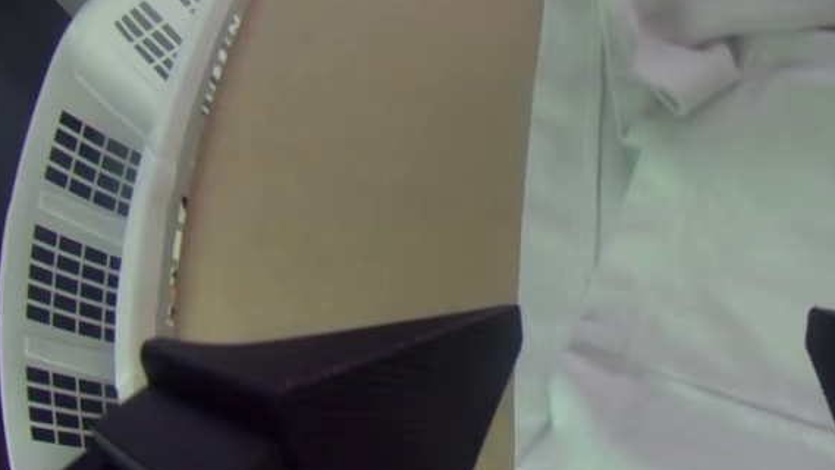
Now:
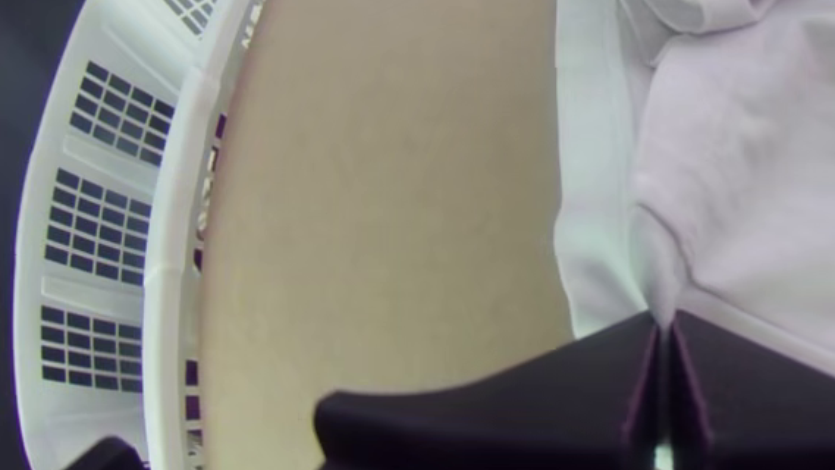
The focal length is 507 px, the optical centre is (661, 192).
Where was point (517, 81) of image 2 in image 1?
[497, 162]
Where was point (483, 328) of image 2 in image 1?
hidden
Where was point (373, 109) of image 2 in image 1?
[340, 192]
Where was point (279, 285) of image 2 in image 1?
hidden
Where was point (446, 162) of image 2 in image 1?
[422, 258]
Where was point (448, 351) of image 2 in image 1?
out of view
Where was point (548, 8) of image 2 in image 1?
[529, 72]
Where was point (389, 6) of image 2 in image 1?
[354, 69]
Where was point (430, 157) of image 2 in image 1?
[404, 252]
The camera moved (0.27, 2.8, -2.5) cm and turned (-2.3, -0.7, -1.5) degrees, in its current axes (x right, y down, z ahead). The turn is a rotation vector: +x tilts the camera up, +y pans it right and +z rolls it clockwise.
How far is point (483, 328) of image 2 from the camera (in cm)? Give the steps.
Same point in image 1: hidden, so can't triangulate
Estimated depth ≈ 18.1 cm
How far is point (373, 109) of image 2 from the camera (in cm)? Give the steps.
Same point in image 1: (340, 192)
Lens distortion: too large to triangulate
Estimated depth ≈ 20.7 cm
